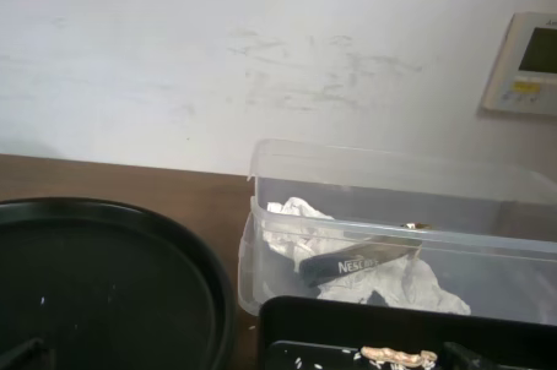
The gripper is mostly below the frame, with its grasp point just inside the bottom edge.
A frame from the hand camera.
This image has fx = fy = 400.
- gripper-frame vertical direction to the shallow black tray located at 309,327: Down.
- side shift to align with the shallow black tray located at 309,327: 2.1 inches right.
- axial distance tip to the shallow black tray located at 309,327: 7.1 inches.
